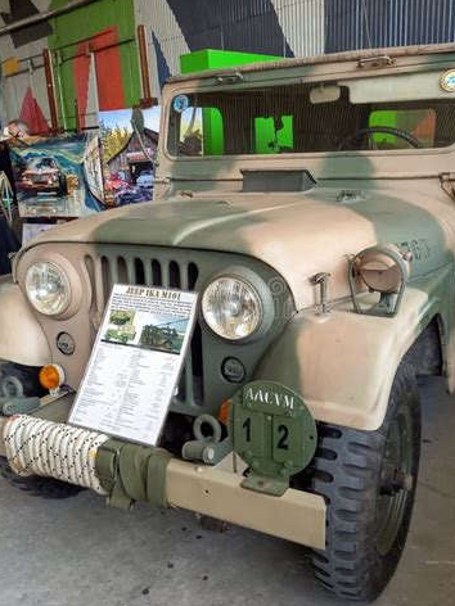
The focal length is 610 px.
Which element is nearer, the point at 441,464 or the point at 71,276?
the point at 71,276

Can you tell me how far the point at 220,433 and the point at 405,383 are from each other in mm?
574

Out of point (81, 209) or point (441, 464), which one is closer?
point (441, 464)

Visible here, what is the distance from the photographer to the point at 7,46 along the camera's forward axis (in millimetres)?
15317

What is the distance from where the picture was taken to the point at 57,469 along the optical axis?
1795mm

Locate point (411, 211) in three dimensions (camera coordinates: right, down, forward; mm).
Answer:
(699, -349, 2314)

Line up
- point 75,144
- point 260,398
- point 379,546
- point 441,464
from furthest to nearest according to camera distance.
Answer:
point 75,144
point 441,464
point 379,546
point 260,398

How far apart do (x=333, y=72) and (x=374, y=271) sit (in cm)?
125

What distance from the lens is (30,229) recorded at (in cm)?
618

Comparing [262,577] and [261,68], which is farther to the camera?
[261,68]

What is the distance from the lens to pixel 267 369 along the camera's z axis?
5.45 feet

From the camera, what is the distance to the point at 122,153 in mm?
5900

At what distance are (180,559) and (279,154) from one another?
1.76 meters

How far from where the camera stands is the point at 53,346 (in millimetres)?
2204

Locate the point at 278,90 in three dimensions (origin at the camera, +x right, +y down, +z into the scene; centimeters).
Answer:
(23, -98, 279)

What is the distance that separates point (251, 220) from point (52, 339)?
847 millimetres

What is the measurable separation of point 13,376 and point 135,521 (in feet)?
2.40

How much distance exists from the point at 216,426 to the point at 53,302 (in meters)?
0.76

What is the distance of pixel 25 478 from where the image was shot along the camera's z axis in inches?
92.3

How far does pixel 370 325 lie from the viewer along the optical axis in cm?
163

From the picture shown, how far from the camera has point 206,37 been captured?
9.83 m

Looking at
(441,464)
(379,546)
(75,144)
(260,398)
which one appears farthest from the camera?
(75,144)

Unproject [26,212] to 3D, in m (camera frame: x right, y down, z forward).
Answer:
(-2.07, -0.93, 6.29)
